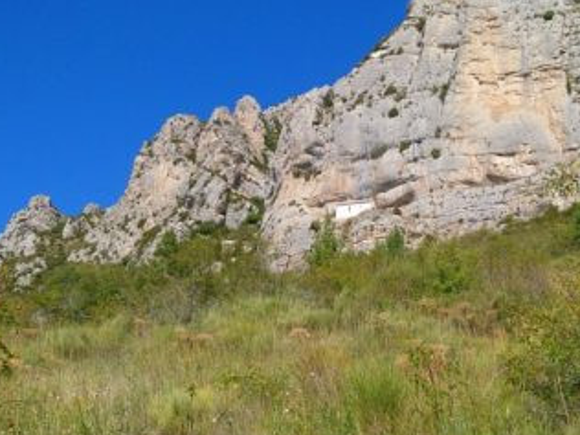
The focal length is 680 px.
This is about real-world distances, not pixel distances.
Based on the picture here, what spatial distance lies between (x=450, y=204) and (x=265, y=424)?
2874 cm

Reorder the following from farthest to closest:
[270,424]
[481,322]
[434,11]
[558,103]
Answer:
1. [434,11]
2. [558,103]
3. [481,322]
4. [270,424]

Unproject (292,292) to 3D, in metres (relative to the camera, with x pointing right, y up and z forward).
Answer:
(0.09, -1.33, 12.07)

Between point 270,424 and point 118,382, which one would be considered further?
point 118,382

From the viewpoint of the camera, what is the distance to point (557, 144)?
3027 cm

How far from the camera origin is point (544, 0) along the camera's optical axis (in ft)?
113

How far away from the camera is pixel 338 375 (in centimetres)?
494

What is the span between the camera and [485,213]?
29905 millimetres

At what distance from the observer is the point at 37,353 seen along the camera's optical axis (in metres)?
7.73

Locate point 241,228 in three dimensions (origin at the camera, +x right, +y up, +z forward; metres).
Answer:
(-3.45, -0.83, 51.17)

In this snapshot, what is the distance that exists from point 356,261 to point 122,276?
5458 mm

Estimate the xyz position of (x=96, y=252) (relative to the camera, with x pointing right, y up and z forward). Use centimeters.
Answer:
(-1586, -291, 5831)

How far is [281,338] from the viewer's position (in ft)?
23.8

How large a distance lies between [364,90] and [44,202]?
4370 cm

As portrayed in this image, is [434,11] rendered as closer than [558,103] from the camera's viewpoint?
No

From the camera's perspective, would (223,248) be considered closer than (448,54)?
No

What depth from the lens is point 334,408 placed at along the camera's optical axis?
4.06 meters

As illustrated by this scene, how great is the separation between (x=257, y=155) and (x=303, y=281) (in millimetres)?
48361

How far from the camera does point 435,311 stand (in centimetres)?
858

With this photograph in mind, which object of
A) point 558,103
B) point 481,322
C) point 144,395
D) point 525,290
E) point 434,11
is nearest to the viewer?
point 144,395

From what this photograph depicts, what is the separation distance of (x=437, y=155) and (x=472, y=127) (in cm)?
216

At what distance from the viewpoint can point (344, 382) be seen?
15.1 feet

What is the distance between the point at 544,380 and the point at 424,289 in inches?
300
